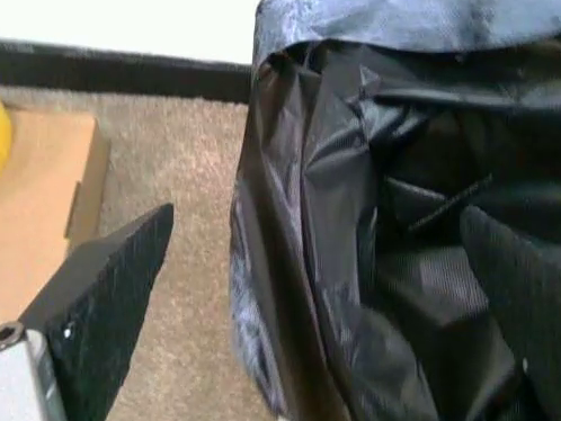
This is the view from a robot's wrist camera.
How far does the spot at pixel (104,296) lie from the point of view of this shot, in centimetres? The range from the camera to the spot at pixel (104,296) is 8.2 cm.
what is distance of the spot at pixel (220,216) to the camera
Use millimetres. The distance between the lens and the spot at pixel (220,216) is 457 mm.
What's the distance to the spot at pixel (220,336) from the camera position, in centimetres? The z-distance from the camera to the spot at pixel (220,336) is 39.7 cm.
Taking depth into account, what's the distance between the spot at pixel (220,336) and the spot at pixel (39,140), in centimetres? Measured point to point, the spot at pixel (220,336) and the spot at pixel (39,140) are 24.6 cm apart.
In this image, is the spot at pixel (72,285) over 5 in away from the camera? no
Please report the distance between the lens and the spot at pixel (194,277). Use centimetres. Along the camera's viewing axis, the spot at pixel (194,277) is 42.0 cm out.
